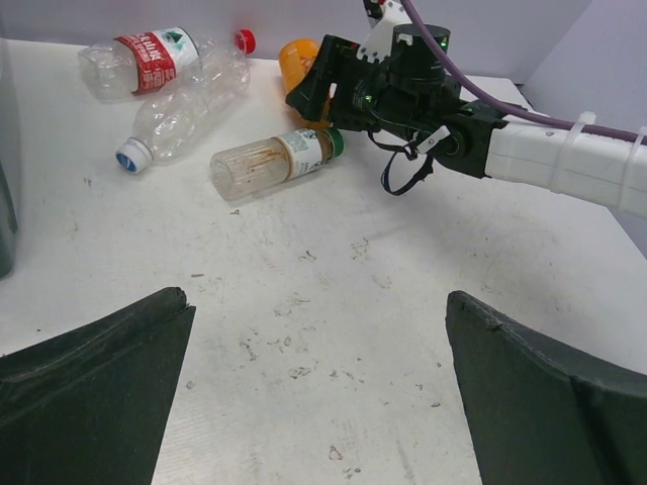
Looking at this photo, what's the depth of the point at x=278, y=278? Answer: approx. 46.9 cm
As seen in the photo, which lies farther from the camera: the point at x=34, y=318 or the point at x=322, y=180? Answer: the point at x=322, y=180
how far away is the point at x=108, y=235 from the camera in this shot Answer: approx. 43.3 cm
